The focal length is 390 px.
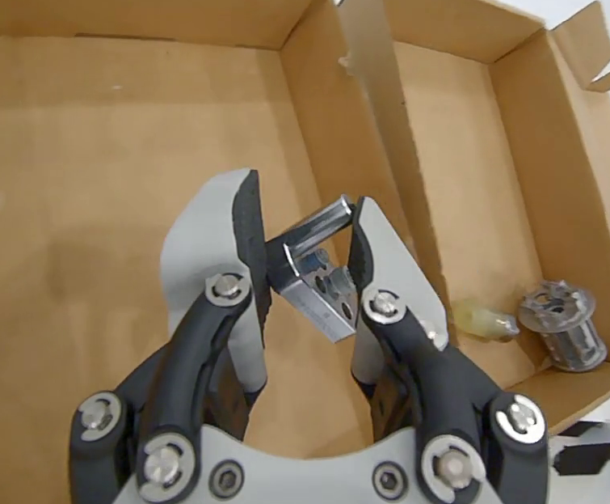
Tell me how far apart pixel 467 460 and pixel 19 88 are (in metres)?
0.233

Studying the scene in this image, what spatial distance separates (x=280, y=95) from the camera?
252mm

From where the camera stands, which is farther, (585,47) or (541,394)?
(585,47)

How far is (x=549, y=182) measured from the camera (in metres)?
0.354

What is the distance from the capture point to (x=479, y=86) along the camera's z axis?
37.0cm

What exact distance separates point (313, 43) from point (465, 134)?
0.615 ft

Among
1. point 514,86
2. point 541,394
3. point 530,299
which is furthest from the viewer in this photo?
point 514,86

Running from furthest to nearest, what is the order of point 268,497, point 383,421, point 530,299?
point 530,299 → point 383,421 → point 268,497

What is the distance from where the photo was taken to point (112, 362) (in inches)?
7.28

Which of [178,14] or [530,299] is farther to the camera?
[530,299]

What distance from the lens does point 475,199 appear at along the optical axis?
337 mm

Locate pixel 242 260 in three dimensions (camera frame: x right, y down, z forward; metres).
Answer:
(-0.017, 0.002, 0.105)

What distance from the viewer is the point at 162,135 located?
212mm

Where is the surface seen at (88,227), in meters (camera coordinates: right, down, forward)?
(-0.106, -0.012, 0.188)

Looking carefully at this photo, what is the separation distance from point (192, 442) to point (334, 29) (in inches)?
8.75

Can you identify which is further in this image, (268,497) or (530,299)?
(530,299)

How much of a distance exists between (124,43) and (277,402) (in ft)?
0.721

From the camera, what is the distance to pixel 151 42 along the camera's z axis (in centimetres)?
21.4

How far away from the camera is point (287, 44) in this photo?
247 mm

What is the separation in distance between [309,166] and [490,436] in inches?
8.17

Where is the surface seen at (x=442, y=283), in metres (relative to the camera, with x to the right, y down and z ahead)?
(0.076, 0.017, 0.214)

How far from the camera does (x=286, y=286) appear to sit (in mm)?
127

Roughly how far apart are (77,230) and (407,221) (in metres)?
0.176
